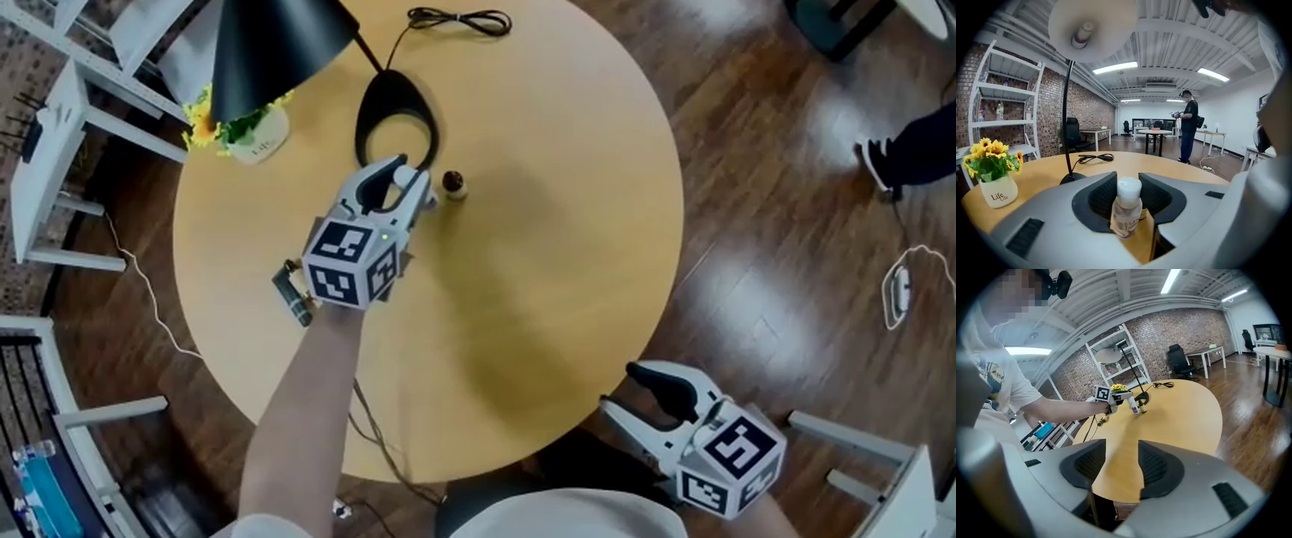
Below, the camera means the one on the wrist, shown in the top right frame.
How far away from the viewer does point [1169, 92] sit? Measure in cm. Answer: 376 cm
How far away from the viewer does point [1081, 163] sit? Measure in cm. Answer: 36 cm
How far away from the viewer does point [1056, 143] sit? Measure in cm. Answer: 172 cm
